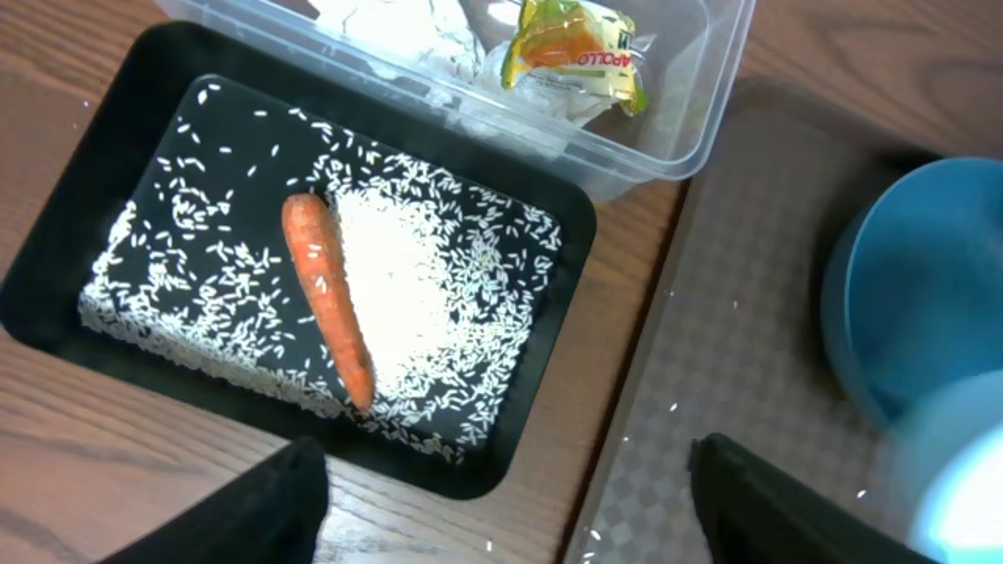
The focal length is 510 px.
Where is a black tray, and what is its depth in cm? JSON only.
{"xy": [179, 54], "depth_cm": 29.0}
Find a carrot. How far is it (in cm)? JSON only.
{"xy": [307, 221], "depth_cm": 28.4}
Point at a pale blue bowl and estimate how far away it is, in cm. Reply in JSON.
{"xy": [914, 271], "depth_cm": 36.2}
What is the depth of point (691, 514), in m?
0.323
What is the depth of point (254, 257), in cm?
30.4
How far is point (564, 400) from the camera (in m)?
0.322
